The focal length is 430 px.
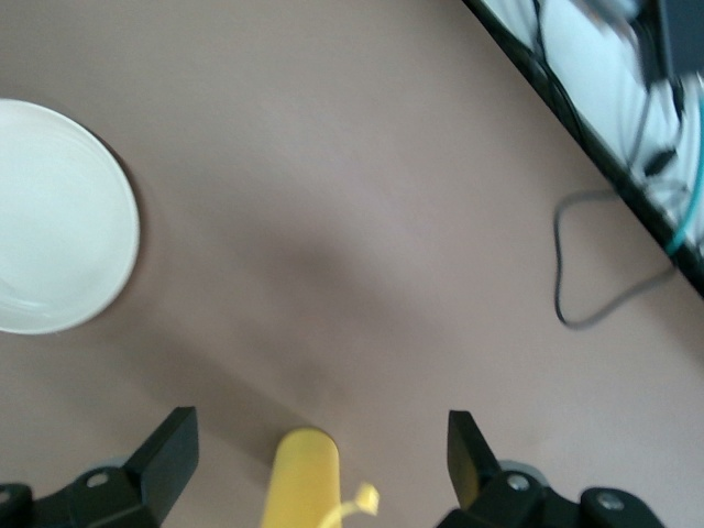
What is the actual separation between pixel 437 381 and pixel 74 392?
1.167 ft

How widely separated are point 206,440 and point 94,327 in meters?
0.154

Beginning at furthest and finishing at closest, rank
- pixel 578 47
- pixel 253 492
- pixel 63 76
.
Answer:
pixel 253 492, pixel 578 47, pixel 63 76

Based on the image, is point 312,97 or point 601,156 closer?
point 312,97

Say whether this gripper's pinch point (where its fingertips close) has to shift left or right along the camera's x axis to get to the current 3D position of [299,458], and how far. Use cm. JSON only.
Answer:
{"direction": "left", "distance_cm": 3.8}

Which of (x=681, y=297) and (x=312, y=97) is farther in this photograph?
(x=681, y=297)

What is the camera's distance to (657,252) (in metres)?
0.427

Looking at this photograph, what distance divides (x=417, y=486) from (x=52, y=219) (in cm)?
44.1

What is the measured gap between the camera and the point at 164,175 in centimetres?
38.6

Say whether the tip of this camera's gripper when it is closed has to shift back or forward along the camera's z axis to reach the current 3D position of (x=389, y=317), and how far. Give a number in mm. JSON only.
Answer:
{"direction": "forward", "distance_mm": 255}

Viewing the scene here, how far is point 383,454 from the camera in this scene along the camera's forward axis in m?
0.438

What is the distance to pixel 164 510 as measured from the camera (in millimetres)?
125

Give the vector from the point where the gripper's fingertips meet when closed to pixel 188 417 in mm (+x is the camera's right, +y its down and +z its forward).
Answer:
(-45, -9, -21)

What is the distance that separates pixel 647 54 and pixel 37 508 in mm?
536

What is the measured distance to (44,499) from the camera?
0.350 feet

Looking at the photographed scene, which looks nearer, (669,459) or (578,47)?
(578,47)

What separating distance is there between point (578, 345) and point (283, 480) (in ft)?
1.038

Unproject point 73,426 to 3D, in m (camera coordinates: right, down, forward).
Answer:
(-0.276, 0.157, 0.413)

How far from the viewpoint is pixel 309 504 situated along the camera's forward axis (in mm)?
323

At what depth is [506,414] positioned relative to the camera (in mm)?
440

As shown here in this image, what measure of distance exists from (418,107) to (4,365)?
1.510 feet

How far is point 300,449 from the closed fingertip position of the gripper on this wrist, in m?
0.258

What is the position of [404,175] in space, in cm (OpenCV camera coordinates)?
(4.7, -8.5, 40.1)

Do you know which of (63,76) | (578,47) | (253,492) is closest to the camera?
(63,76)

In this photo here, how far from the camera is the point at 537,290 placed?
0.424 meters

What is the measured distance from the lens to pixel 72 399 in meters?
0.409

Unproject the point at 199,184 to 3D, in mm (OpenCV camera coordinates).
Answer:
(-142, -75, 389)
